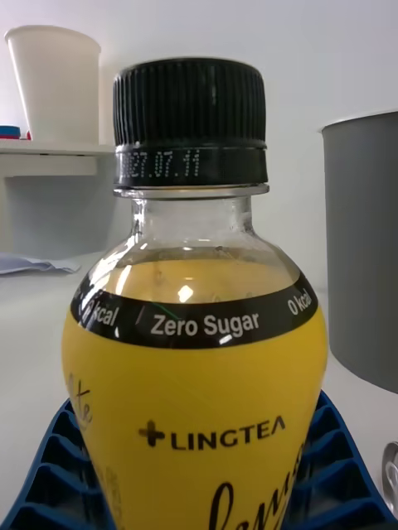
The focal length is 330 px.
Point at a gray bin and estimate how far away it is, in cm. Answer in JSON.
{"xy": [361, 166], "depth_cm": 25.1}
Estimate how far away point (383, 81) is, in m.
0.394
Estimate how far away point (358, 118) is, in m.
0.241
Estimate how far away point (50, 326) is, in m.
0.433
